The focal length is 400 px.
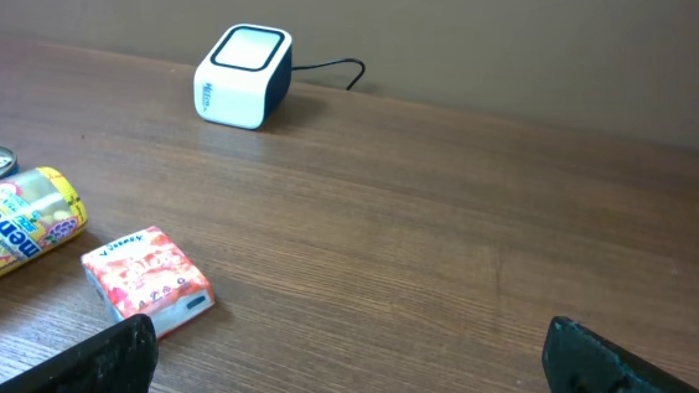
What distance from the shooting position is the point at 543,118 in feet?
1.871

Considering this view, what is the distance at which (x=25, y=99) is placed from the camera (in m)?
0.492

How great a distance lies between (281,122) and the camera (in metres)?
0.501

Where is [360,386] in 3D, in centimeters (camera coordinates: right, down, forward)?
(0.6, 11.1, 23.8)

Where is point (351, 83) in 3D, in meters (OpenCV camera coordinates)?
(0.003, -0.170, 0.603)

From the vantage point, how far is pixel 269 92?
46.3cm

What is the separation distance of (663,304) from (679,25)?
36.2 cm

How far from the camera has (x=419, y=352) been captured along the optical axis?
0.260 meters

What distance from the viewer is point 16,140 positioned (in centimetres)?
41.6

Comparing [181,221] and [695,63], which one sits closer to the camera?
[181,221]

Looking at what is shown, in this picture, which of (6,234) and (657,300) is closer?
(6,234)

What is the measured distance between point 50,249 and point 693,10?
69.6 centimetres

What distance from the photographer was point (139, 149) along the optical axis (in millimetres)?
423

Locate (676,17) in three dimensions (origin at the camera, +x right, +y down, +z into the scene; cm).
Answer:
(38.8, -21.2, 46.7)

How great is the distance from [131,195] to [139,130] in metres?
0.126

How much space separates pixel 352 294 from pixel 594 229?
0.248 metres

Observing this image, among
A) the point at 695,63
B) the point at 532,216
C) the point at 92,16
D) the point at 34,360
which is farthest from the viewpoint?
the point at 92,16

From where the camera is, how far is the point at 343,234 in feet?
1.125

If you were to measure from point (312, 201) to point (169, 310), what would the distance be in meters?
0.166

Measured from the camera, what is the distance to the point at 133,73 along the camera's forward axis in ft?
1.919

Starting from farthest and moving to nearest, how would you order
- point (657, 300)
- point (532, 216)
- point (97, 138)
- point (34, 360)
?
point (97, 138)
point (532, 216)
point (657, 300)
point (34, 360)

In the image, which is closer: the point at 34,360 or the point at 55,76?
the point at 34,360

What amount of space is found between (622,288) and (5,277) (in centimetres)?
45.9
